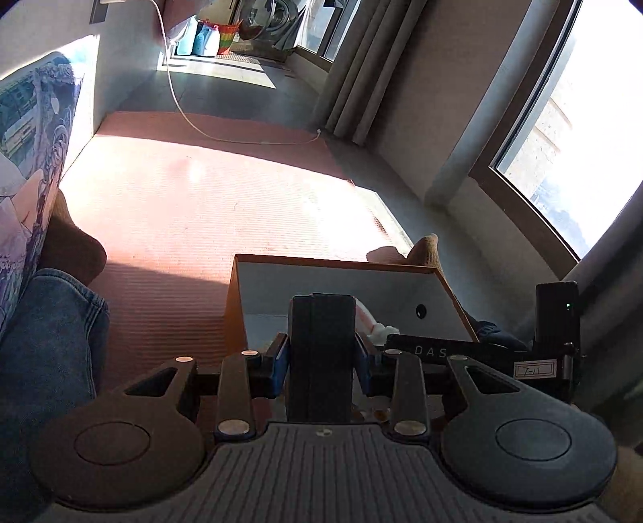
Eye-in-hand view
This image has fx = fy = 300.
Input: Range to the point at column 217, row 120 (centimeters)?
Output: That's 76.6 centimeters.
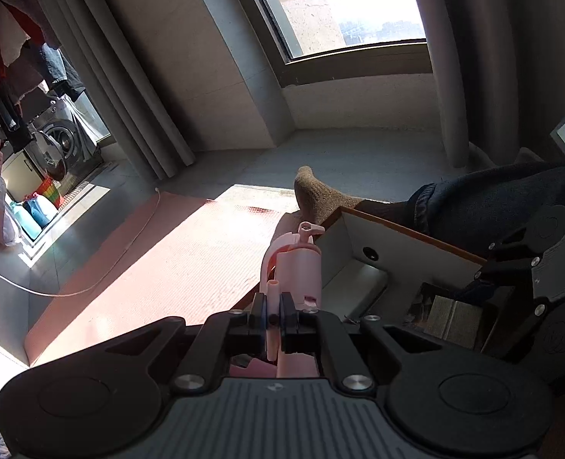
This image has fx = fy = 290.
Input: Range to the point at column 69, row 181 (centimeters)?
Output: That's 206.0 centimeters.
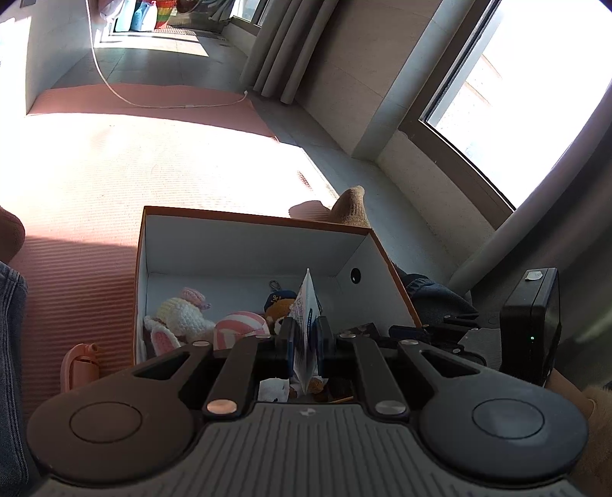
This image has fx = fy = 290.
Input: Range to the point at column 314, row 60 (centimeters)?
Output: That's 94.6 centimeters.
